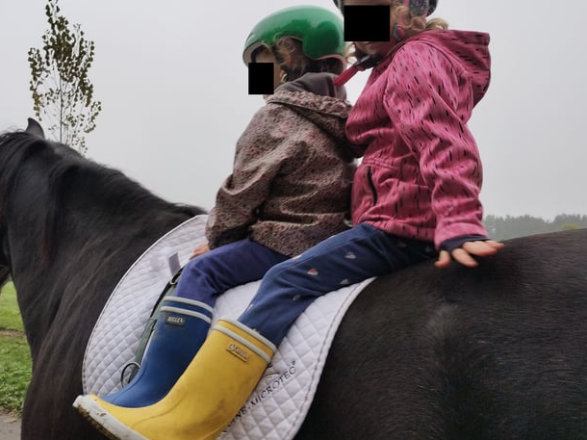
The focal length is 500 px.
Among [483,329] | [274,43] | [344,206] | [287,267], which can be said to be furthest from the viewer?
[274,43]

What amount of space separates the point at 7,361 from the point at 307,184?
23.8ft

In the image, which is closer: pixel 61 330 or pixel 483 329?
pixel 483 329

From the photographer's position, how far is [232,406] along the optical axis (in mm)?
1445

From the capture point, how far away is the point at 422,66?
1.56 meters

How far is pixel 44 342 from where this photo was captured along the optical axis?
2.39 meters

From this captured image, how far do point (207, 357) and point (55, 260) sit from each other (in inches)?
68.0

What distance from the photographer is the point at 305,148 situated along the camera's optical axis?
1775 millimetres

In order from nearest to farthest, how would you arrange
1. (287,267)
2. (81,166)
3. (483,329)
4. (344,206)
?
(483,329) < (287,267) < (344,206) < (81,166)

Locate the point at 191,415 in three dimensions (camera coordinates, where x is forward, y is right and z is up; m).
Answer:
(1.41, -0.29, -0.56)

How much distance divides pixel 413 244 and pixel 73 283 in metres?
1.77

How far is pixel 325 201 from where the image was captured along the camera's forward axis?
1798 mm

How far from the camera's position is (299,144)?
1.76 metres

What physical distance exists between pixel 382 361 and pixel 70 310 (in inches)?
63.8

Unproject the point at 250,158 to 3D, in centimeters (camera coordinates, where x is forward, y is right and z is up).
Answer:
(185, -16, 23)

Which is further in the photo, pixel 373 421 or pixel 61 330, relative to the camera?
pixel 61 330

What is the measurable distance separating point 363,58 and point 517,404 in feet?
4.34

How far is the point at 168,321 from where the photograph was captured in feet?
5.46

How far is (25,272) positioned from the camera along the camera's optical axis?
9.38ft

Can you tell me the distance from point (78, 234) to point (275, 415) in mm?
1812

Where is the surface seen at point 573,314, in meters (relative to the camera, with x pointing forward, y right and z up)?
(1.30, 0.71, -0.24)

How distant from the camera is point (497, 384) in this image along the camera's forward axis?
1.27 m
